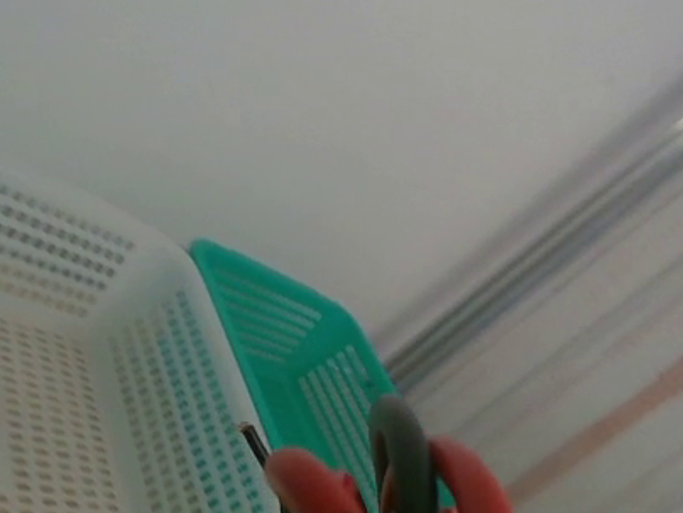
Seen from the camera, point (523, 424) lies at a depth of 87 centimetres.
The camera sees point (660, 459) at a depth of 75 centimetres.
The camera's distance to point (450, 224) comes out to 90 centimetres.
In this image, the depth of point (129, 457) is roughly 48 centimetres.
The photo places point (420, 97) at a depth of 72 centimetres.
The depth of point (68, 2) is 53 centimetres.
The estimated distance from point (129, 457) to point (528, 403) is 57 centimetres.
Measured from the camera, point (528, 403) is 87 centimetres away.
